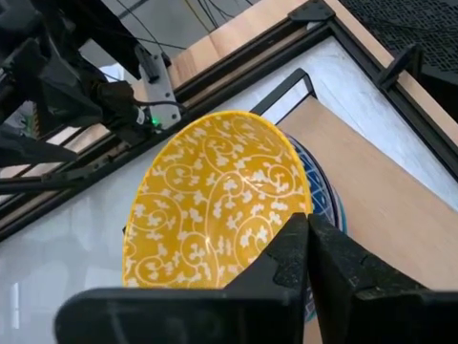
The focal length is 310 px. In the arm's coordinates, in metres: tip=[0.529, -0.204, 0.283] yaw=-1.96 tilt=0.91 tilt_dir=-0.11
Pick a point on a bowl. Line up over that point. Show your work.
Bowl: at (222, 191)
Where the gripper would land: (370, 305)
Error right in the picture: about -0.064 m
Error up in the picture: about 0.046 m
Picture right, in the arm's axes = (cos(yaw), sin(yaw)) = (cos(-1.96), sin(-1.96)) = (-0.379, -0.925)
Picture up, in the arm's axes = (-sin(yaw), cos(yaw)) = (0.925, -0.379)
Move = error right * picture right + error up * picture up = -0.064 * (-0.379, -0.925) + 0.046 * (0.925, -0.379) = (0.067, 0.042) m
Goal = tip + move = (0.529, -0.204) + (0.067, 0.042) = (0.596, -0.162) m
Length of the move = sqrt(0.067^2 + 0.042^2) = 0.079 m
Lined up before the move (within 0.02 m)? 0.079 >= 0.02, so no
